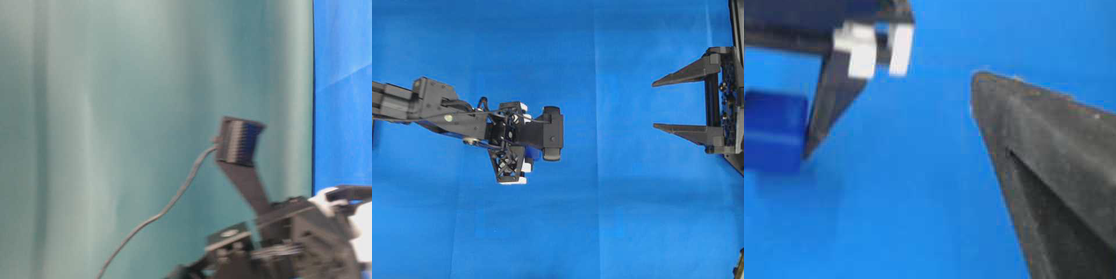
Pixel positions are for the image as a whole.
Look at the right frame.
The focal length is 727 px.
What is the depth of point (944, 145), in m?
0.526
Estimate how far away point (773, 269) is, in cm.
42.6
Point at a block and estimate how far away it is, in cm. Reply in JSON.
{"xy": [769, 134], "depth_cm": 40.4}
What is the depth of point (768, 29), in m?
0.374
